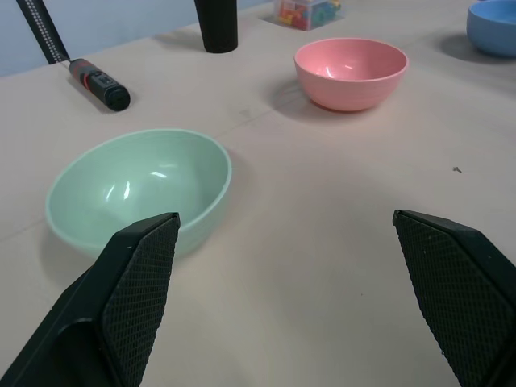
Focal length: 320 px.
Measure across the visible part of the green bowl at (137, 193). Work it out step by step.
Actual size ≈ 13.8 cm
Edge pixels: (48, 193), (227, 193)
Apparent size = 227 - 48 = 179 px
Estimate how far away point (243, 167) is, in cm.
33.0
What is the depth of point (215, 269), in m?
0.243
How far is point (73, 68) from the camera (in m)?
0.511
